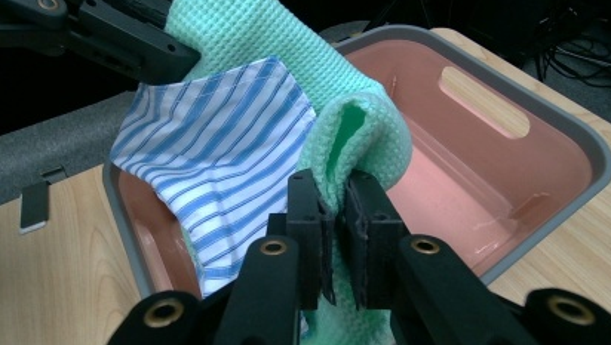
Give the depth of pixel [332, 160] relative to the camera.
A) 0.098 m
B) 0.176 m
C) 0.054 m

A)

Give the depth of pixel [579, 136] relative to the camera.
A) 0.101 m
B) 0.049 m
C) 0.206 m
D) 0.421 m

C)

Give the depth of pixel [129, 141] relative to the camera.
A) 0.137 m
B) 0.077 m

A)

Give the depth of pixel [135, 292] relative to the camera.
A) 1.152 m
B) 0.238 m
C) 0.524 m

B)

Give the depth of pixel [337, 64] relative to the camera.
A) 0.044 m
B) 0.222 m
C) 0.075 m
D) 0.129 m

D)

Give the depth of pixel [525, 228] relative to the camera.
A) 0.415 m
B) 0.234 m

B)

